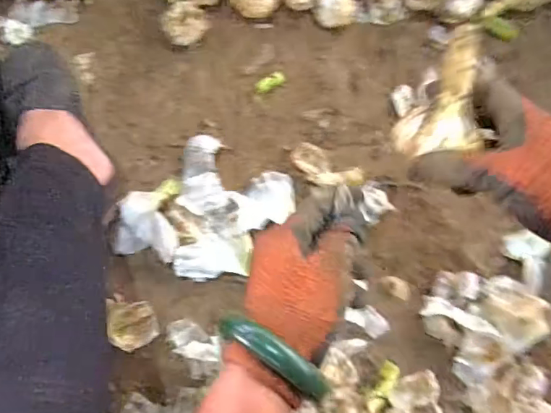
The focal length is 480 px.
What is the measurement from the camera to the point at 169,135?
0.558 m

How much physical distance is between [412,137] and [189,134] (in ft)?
0.978

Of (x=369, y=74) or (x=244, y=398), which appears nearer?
(x=244, y=398)

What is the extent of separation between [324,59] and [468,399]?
418 mm

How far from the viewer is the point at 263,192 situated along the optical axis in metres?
0.560

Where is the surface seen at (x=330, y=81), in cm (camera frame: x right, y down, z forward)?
(6.4, -14.9, 57.9)

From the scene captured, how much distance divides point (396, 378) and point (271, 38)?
41.7 cm

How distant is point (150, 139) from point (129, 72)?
89mm

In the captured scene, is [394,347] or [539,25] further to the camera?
[539,25]

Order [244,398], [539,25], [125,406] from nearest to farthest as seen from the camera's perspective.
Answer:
[244,398] < [125,406] < [539,25]

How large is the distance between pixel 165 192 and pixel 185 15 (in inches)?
7.79

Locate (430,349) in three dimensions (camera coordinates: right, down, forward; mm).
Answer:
(171, 158, 563)

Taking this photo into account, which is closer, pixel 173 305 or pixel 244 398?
pixel 244 398

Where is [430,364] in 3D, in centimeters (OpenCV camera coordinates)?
(17.0, 17.5, 56.2)

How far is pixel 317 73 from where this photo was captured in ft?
1.902

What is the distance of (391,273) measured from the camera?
575 millimetres

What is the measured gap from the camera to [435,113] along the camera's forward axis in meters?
0.343

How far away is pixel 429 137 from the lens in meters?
0.340

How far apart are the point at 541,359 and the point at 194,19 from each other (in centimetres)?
55.2

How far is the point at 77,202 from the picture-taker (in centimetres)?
53.7

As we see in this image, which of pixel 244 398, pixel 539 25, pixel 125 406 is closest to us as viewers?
pixel 244 398

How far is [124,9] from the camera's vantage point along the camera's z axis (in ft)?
1.871

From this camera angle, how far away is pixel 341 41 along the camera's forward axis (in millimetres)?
581
